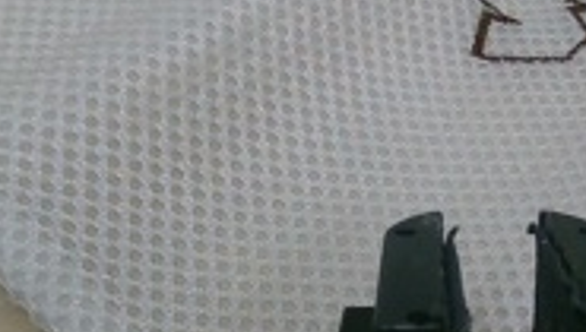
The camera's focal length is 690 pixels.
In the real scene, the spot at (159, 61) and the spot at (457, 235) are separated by 3.1in, point to point.
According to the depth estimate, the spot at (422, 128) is 6.3in from the camera.
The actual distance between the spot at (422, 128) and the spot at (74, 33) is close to 3.3in.
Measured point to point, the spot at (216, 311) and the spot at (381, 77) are 3.1in apart.
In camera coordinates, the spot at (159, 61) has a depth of 6.5in.
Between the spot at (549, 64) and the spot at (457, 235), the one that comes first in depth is the spot at (457, 235).
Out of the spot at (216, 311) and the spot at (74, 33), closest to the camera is the spot at (216, 311).
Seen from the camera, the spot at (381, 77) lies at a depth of 6.7in.
